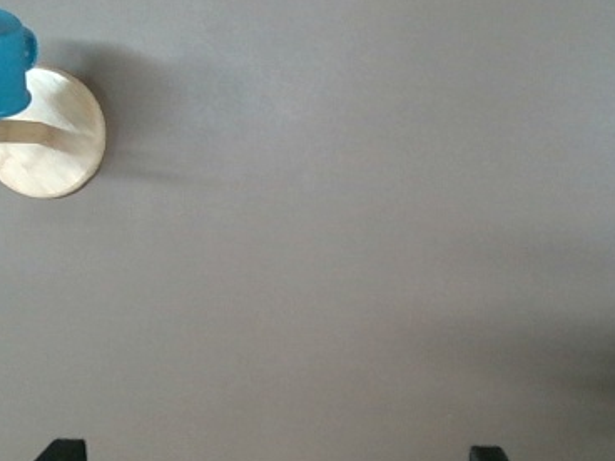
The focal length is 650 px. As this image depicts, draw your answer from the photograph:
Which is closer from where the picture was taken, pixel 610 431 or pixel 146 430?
pixel 610 431

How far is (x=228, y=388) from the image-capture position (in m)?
0.68

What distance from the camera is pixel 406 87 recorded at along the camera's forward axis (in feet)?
2.04

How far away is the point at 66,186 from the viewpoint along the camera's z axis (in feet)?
2.15

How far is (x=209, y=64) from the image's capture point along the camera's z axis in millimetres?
639

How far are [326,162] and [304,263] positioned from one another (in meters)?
0.10

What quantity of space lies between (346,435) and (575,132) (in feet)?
1.24

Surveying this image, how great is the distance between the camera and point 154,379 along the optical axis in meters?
0.69

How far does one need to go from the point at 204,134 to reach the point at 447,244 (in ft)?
0.87

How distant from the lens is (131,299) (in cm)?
67.7

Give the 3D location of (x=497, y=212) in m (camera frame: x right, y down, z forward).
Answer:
(0.185, -0.017, 0.630)

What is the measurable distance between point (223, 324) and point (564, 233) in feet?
1.16

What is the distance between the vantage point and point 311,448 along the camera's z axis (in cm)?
67.7

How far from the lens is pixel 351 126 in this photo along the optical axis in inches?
24.92

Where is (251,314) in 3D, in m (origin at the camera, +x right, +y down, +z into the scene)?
(-0.057, 0.087, 0.666)

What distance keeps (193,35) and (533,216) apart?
37.7cm

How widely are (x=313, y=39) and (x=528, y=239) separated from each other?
0.940 feet

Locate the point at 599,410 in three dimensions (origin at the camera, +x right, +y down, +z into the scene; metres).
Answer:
(0.294, 0.181, 0.643)

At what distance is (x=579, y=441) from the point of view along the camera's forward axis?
64.8 cm

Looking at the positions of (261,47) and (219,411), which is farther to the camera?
(219,411)

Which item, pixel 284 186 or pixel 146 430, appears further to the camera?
pixel 146 430
